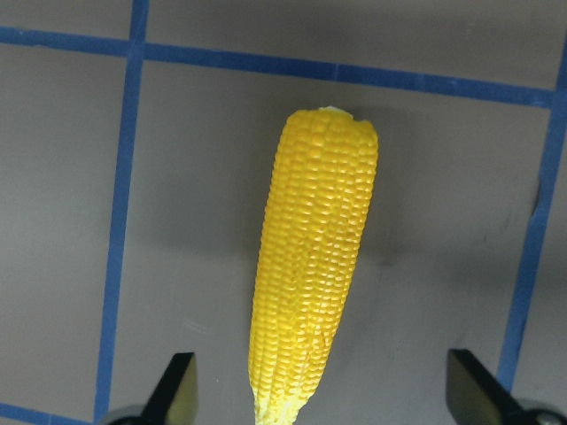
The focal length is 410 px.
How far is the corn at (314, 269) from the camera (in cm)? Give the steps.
Actual span ~ 4.8 cm
Opposite edges: (258, 259), (352, 277)
Apparent span = sqrt((352 - 258)**2 + (277 - 259)**2) = 96 px
Depth = focal length * actual span / apparent span = 410 * 4.8 / 96 = 20.5 cm
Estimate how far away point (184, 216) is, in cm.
24.3
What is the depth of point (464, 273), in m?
0.23
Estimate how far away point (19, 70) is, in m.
0.24
